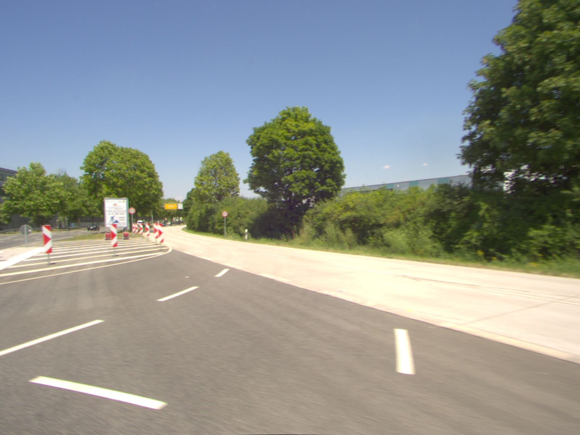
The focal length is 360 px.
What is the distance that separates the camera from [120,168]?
166 ft

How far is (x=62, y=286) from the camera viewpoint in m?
8.50

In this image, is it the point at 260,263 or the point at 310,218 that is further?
the point at 310,218

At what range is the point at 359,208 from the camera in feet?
75.2

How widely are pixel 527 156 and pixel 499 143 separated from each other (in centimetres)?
111

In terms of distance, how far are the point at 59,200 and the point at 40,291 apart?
7872 cm

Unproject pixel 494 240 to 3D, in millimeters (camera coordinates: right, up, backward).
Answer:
(8381, -925, -14835)

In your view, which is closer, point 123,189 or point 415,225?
point 415,225

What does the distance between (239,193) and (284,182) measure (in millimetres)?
26729

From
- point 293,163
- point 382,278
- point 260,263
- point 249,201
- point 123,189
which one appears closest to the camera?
point 382,278

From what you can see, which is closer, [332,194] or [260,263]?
[260,263]

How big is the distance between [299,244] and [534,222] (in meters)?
13.7

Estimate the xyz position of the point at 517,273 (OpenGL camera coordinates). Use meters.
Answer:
(7.00, -1.67, -11.12)

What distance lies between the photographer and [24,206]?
70.5m

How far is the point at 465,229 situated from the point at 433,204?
180 centimetres

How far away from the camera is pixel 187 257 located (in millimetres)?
15284

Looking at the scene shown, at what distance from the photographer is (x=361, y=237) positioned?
22.4 m

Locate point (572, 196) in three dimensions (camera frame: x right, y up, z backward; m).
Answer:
(10.34, 0.73, -13.34)

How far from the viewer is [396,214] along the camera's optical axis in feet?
66.2

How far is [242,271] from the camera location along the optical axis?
11.0m

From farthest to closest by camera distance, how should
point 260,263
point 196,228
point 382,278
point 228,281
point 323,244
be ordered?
1. point 196,228
2. point 323,244
3. point 260,263
4. point 382,278
5. point 228,281

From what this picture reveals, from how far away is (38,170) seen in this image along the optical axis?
72842 mm

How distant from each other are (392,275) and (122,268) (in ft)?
28.8
